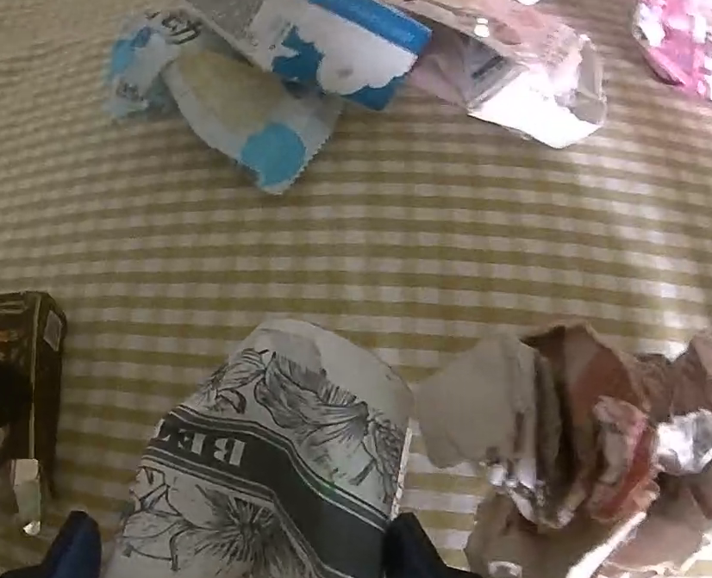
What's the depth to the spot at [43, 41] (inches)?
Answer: 10.4 inches
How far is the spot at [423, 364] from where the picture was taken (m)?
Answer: 0.151 meters
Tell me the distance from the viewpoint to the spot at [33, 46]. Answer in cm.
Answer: 26.4 centimeters
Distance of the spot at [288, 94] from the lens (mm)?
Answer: 171 millimeters
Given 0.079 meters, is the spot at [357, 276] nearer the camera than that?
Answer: no
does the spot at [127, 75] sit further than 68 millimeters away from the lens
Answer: yes
